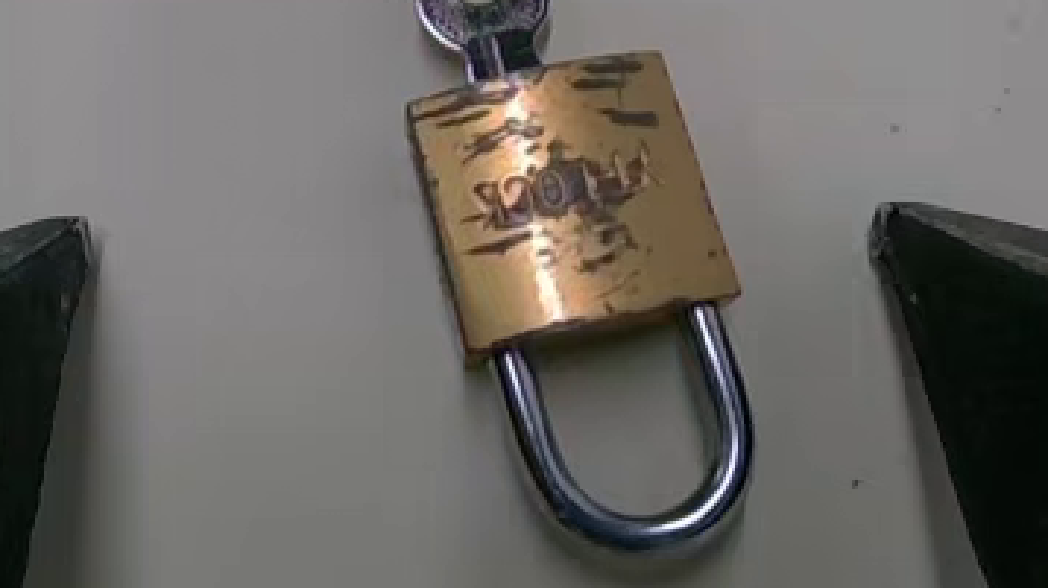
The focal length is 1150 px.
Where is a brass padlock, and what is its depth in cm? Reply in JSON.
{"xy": [563, 174], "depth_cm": 9.8}
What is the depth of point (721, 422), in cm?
9.4
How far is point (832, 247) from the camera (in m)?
0.103
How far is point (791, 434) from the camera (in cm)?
9.6
